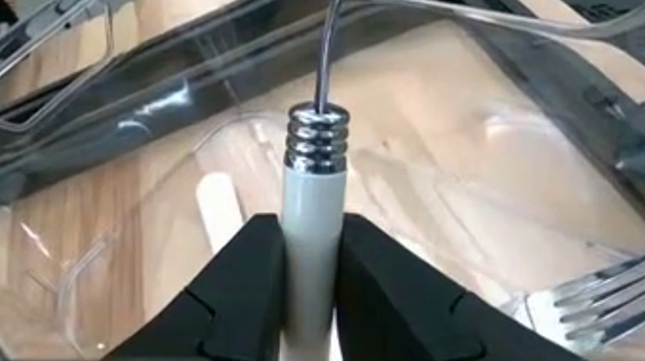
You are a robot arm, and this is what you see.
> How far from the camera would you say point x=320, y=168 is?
9.5 cm.
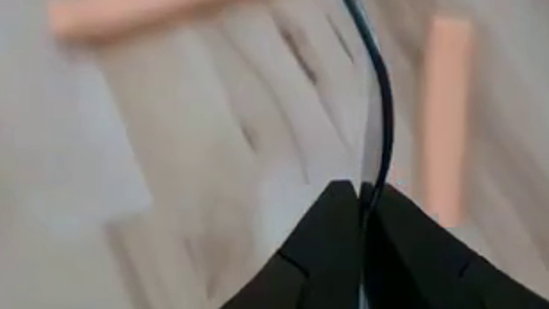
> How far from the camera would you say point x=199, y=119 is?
24.8 cm.
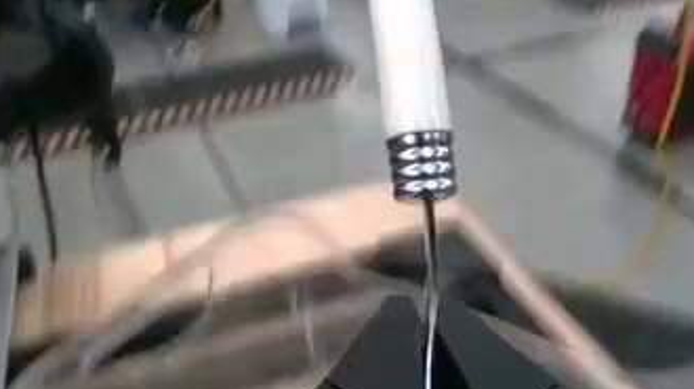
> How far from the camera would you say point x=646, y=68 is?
224.8 cm.
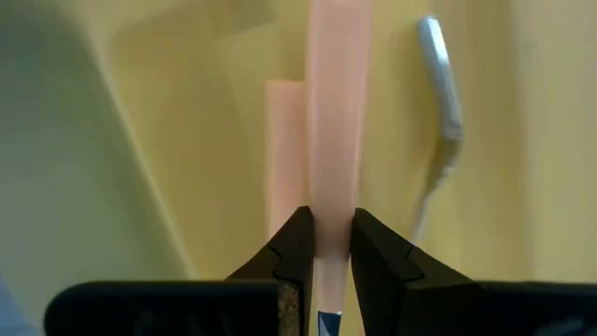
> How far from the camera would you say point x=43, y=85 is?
13.1 cm.
